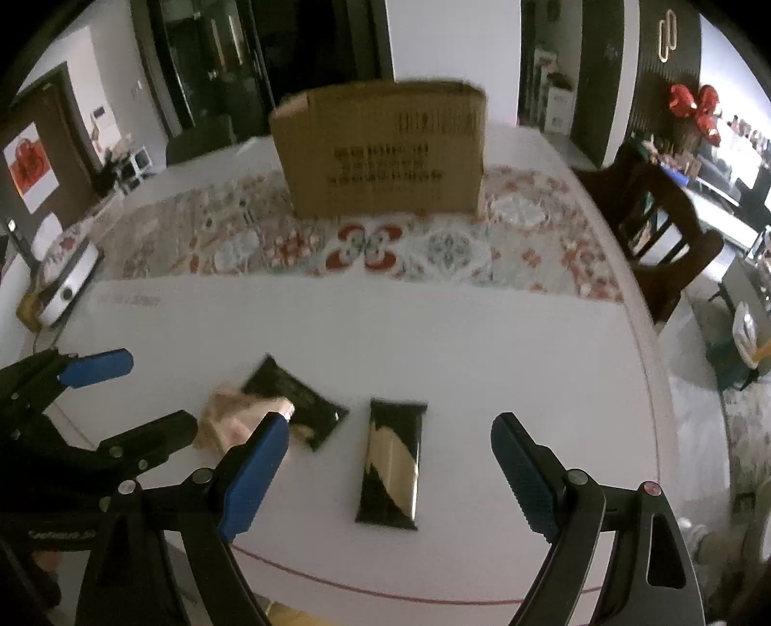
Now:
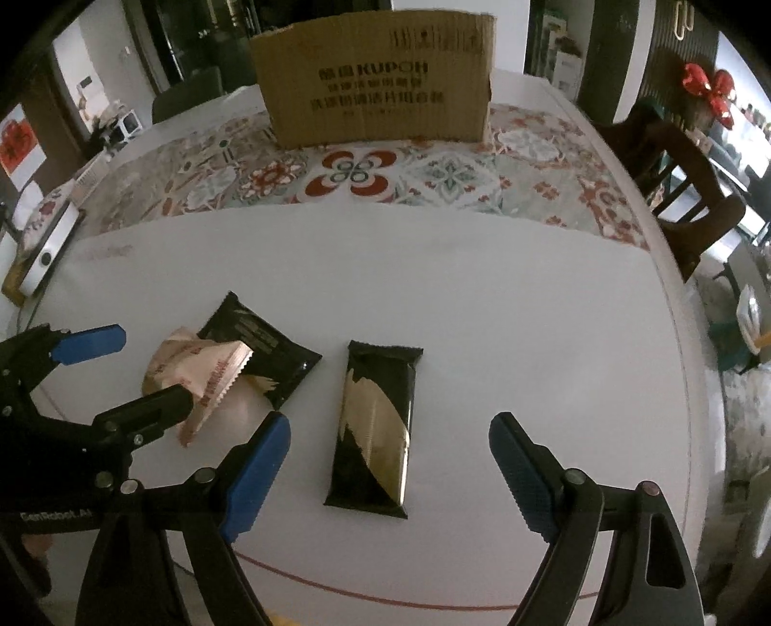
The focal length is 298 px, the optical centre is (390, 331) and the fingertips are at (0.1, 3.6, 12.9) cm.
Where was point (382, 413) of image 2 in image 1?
[397, 453]
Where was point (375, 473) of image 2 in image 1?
[393, 497]
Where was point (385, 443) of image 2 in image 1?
[400, 475]
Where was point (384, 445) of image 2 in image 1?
[399, 476]
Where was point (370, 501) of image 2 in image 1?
[389, 518]
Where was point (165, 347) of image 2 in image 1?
[216, 400]
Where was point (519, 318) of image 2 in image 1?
[505, 375]
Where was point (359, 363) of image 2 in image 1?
[379, 415]
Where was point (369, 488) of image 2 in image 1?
[389, 508]
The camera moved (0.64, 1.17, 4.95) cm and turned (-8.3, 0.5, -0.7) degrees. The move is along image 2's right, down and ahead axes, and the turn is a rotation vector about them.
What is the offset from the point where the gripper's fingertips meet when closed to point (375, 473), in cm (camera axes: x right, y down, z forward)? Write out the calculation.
In image 1: (393, 497)
Lens distortion: too large to triangulate
Estimated depth ~ 12.6 cm
Right of the camera ~ -0.7 cm
Down from the camera ~ 6.5 cm
Offset = (right, down, depth) - fingertips = (-0.7, 6.5, 12.6) - (0.1, 3.6, 12.9) = (-0.8, 2.9, -0.3) cm
Between the fingers? no
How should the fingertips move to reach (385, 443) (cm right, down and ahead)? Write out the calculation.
In image 1: (400, 475)
Lens distortion: too large to triangulate
Estimated depth ~ 13.1 cm
Right of the camera ~ -0.2 cm
Down from the camera ~ 5.2 cm
Offset = (right, down, depth) - fingertips = (-0.2, 5.2, 13.1) - (0.1, 3.6, 12.9) = (-0.3, 1.6, 0.2) cm
Between the fingers? maybe
